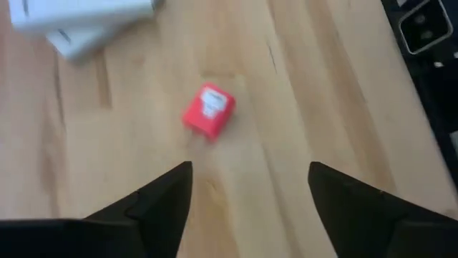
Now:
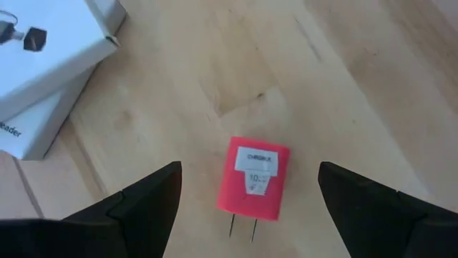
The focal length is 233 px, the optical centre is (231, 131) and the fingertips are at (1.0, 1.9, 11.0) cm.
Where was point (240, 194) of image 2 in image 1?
[198, 113]
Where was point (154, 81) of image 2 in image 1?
[168, 44]
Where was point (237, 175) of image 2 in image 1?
[200, 102]
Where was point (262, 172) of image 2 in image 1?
[215, 105]
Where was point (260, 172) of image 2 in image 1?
[213, 105]
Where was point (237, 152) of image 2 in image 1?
[205, 90]
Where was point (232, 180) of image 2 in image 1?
[197, 104]
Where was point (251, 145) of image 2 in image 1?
[214, 89]
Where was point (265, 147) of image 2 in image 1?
[222, 93]
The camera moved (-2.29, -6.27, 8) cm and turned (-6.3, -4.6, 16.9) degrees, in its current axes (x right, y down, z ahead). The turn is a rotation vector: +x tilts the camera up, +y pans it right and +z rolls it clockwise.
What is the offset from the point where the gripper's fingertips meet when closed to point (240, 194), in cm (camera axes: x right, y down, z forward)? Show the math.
Match in image 1: (198, 113)
Lens distortion: small
Without the rotation = (198, 113) rotated by (6.3, 4.6, -16.9) degrees = (209, 95)
Disparity in y = 95 - 194 = -99 px
Pixels from centre = 95 - 131 = -36 px
Depth = (focal length * move down - pixels from centre * move ahead) / disparity = (233 * (-6.27) - (-36) * 8) / (-99) = (-1460.91 - (-288)) / (-99) = -1172.91 / (-99) = 11.8 cm
Right of the camera = (x - centre x) * depth / focal length = (240 - 231) * 11.8 / 233 = 0.5 cm
Down from the camera = (y - centre y) * depth / focal length = (194 - 131) * 11.8 / 233 = 3.2 cm
From the fingertips = (right, down, depth) - fingertips = (0.5, 3.2, 11.8) - (1.0, 1.9, 11.0) = (-0.5, 1.3, 0.8) cm
Is that point where the fingertips would close? maybe
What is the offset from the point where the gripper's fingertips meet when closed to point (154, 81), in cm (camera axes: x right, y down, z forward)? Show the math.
Match in image 1: (168, 44)
Lens distortion: small
Without the rotation = (168, 44) rotated by (6.3, 4.6, -16.9) degrees = (159, 37)
Disparity in y = 37 - 81 = -44 px
Pixels from centre = 37 - 131 = -94 px
Depth = (focal length * move down - pixels from centre * move ahead) / disparity = (233 * (-6.27) - (-94) * 8) / (-44) = (-1460.91 - (-752)) / (-44) = -708.91 / (-44) = 16.1 cm
Right of the camera = (x - centre x) * depth / focal length = (154 - 231) * 16.1 / 233 = -5.3 cm
Down from the camera = (y - centre y) * depth / focal length = (81 - 131) * 16.1 / 233 = -3.5 cm
From the fingertips = (right, down, depth) - fingertips = (-5.3, -3.5, 16.1) - (1.0, 1.9, 11.0) = (-6.3, -5.4, 5.1) cm
Is that point where the fingertips would close? no
